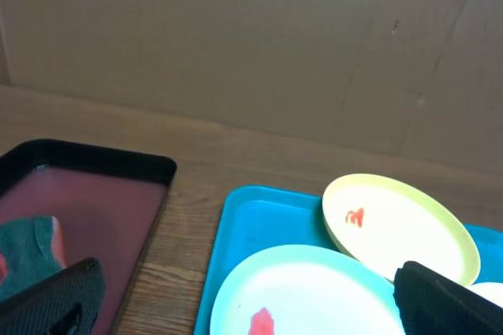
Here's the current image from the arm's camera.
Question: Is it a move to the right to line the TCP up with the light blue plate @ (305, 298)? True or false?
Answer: True

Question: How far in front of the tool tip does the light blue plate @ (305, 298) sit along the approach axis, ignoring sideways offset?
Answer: The light blue plate @ (305, 298) is 13.1 centimetres ahead.

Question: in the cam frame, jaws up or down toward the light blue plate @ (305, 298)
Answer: Needs to go down.

